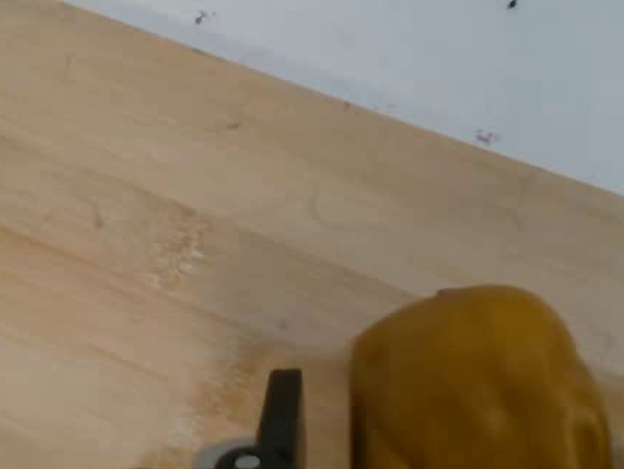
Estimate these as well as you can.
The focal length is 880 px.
<question>Guess how far point (329,326) is from the lens.</question>
<answer>about 23.0 cm</answer>
<question>how far apart point (329,326) and point (390,399)</question>
<answer>about 4.6 cm</answer>
<question>Verify: point (582,185) has smaller depth from the camera than point (390,399).</question>
<answer>no</answer>
<question>Give me the depth of point (70,175).</question>
<answer>about 25.5 cm</answer>
